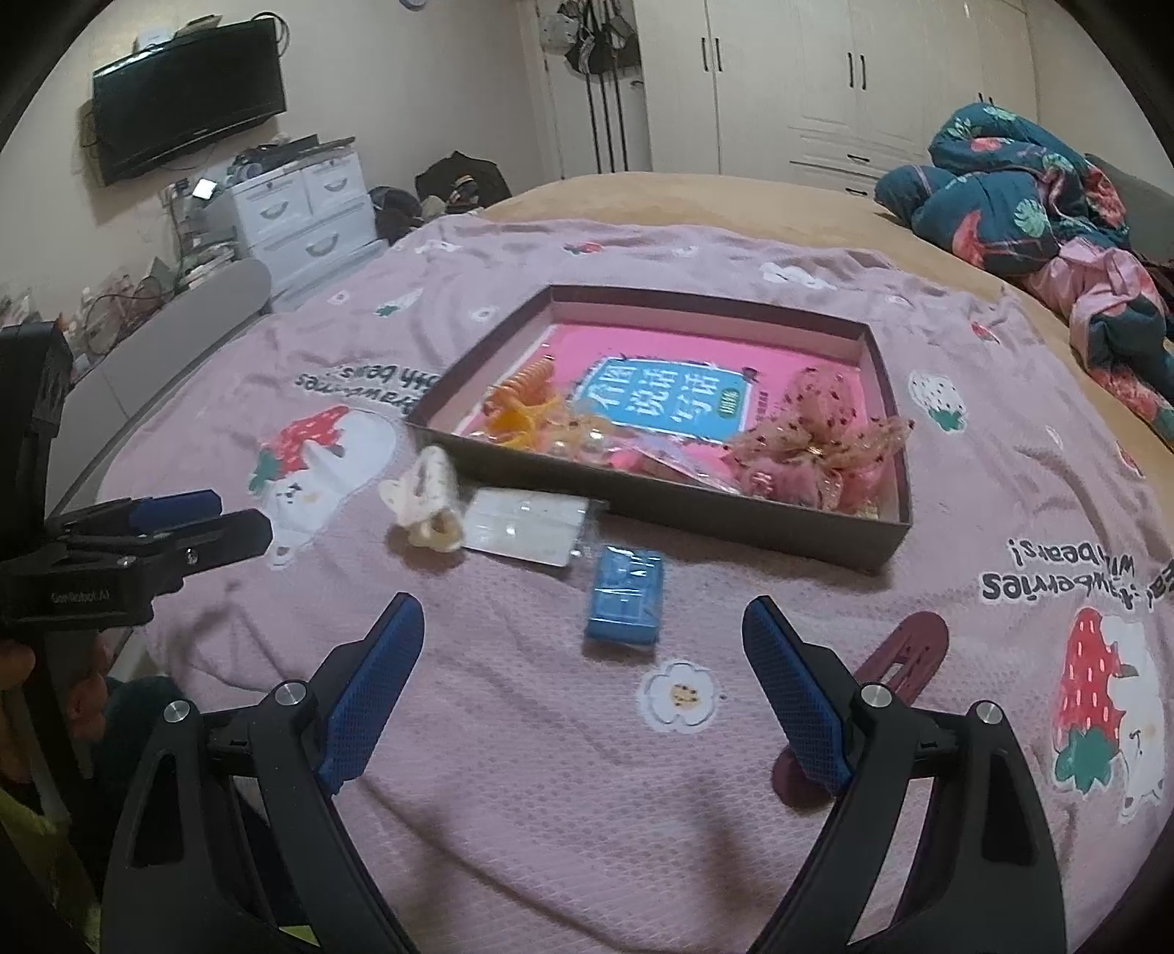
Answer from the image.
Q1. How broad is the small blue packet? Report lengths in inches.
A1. Looks like 1.2 in.

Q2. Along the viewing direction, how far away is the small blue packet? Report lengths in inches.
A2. Around 7.5 in.

